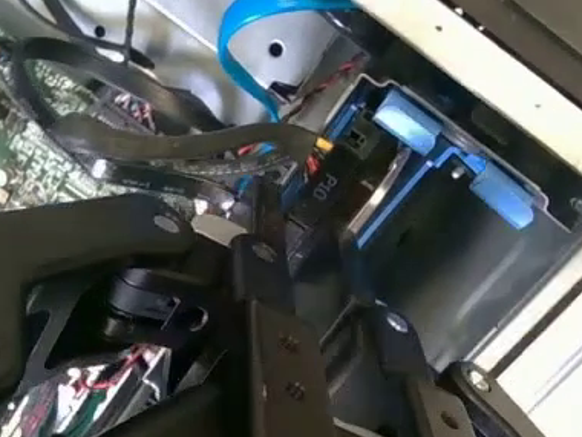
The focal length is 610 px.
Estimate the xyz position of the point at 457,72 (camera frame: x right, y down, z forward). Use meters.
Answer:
(0.037, -0.032, 0.137)

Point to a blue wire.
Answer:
(262, 13)

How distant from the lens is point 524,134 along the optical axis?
151 mm

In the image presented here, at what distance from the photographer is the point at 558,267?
0.15 metres

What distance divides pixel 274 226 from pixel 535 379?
246 mm

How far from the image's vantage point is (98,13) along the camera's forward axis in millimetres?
305

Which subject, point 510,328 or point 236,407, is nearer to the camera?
point 236,407

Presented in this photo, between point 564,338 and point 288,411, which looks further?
point 564,338

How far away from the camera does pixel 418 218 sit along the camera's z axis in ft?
0.99

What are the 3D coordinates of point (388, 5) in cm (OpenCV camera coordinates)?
(2.1, -4.6, 13.6)

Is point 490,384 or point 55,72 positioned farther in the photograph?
point 55,72

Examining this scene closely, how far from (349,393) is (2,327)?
6.1cm

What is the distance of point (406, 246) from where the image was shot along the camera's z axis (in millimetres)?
297

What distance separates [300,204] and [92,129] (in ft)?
0.19

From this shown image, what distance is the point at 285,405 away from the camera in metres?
0.08

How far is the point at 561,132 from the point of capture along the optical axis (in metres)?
0.14

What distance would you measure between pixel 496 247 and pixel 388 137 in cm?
6.2

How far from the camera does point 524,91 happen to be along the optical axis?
13.6 centimetres
